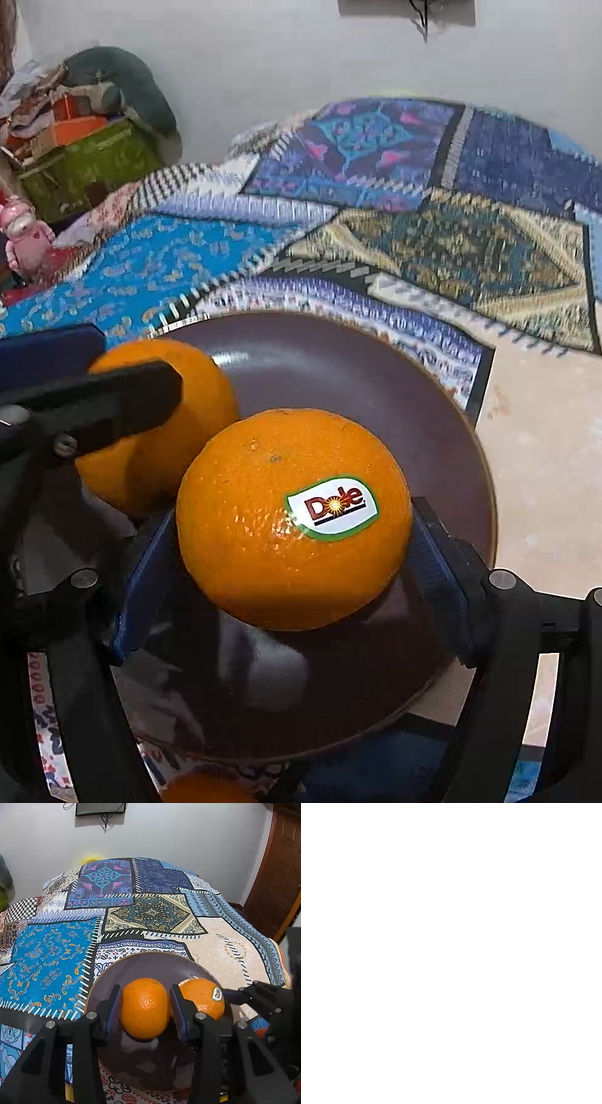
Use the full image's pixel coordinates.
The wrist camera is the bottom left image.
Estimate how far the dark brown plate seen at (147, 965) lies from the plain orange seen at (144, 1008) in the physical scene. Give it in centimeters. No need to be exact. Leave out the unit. 10
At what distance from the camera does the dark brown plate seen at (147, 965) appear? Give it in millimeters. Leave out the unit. 207
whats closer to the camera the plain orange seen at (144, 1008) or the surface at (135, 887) plain orange seen at (144, 1008)
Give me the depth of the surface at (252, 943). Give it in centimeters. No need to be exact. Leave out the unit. 27
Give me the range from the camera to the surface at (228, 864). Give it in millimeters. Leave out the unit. 1320
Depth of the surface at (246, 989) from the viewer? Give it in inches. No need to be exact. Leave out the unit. 6
